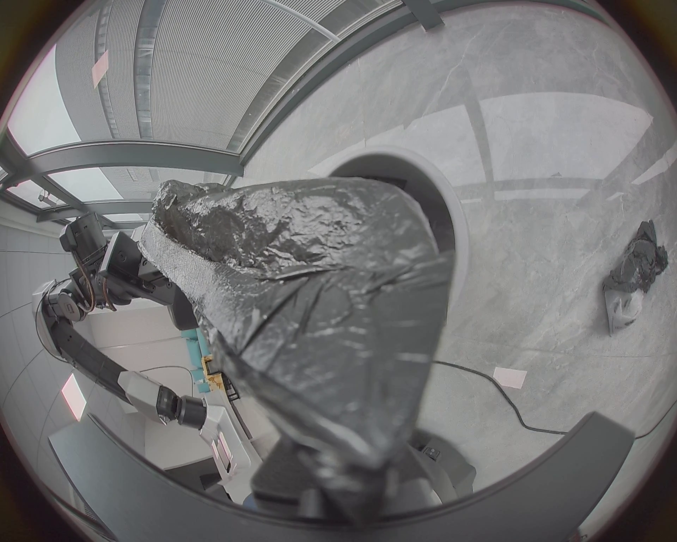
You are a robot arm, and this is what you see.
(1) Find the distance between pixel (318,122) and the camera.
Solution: about 583 millimetres
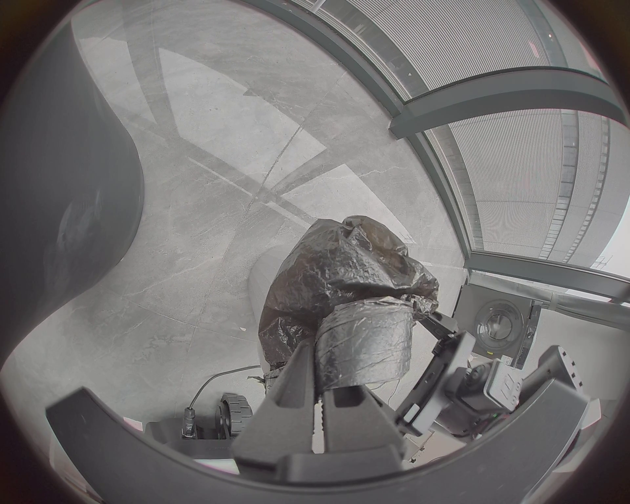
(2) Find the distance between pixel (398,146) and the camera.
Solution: about 586 millimetres
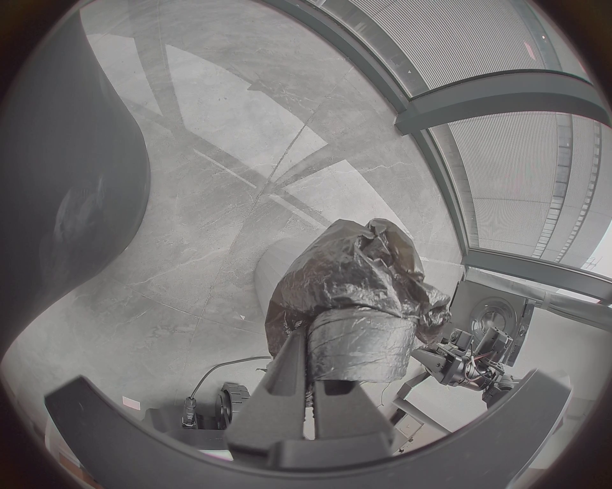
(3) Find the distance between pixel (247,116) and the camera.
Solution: about 291 millimetres
